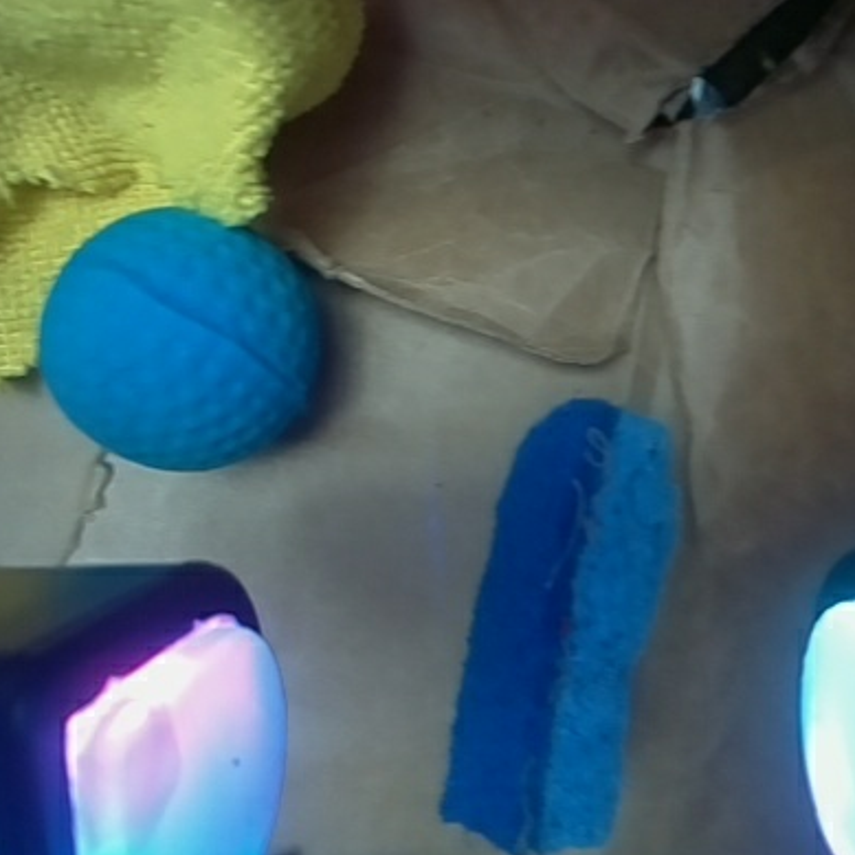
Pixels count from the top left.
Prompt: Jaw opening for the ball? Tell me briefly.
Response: The ball measures 38 millimetres across.

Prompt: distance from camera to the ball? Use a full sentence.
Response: The camera sees the ball at a depth of 96 millimetres.

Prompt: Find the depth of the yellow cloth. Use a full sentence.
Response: The camera is separated from the yellow cloth by 105 millimetres.

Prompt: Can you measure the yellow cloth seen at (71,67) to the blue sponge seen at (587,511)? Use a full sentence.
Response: Going straight from the yellow cloth seen at (71,67) to the blue sponge seen at (587,511) covers 104 millimetres.

